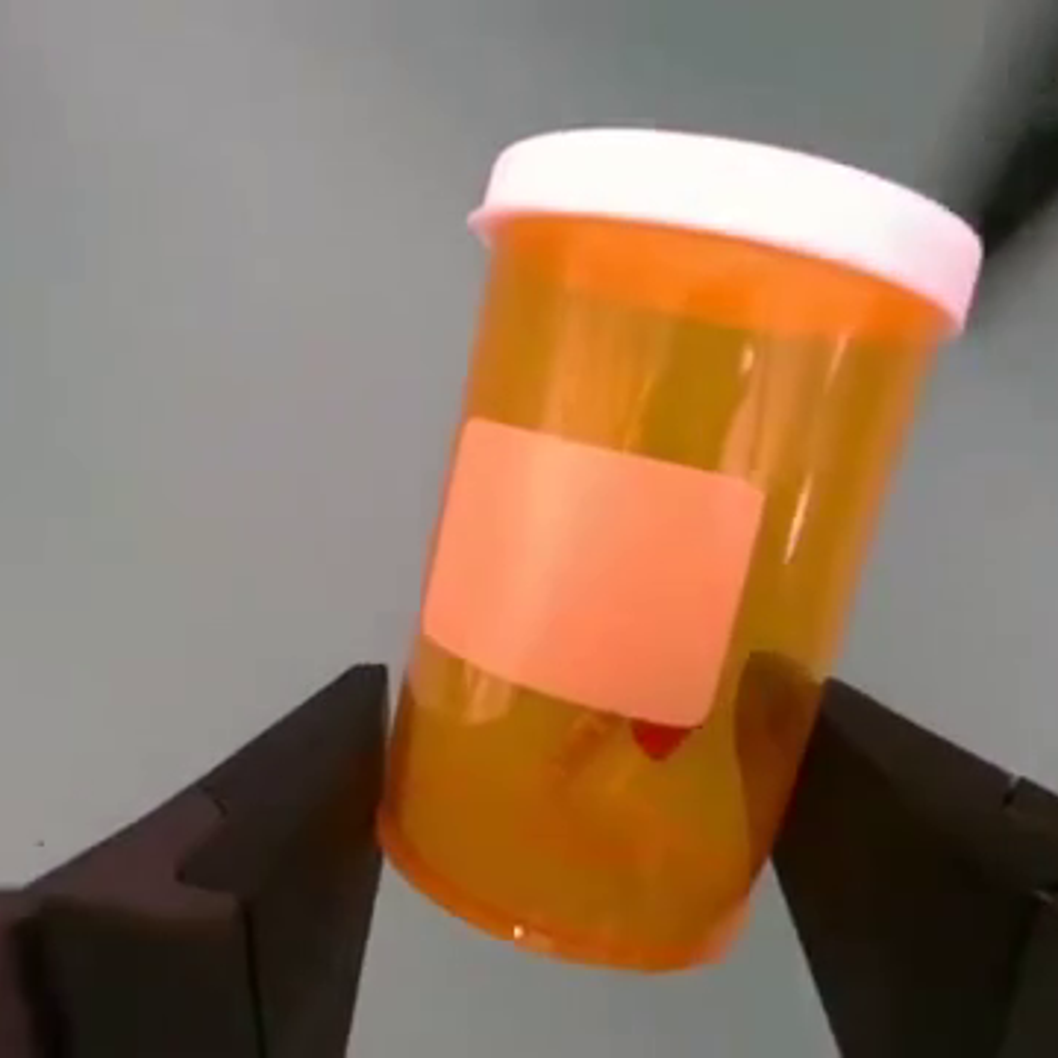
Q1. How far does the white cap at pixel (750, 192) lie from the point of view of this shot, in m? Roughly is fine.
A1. 0.07 m

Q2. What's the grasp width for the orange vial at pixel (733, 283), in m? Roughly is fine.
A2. 0.04 m

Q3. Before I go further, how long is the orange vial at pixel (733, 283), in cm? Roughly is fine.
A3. 7 cm

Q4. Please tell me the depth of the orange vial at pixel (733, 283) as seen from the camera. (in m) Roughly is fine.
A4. 0.07 m

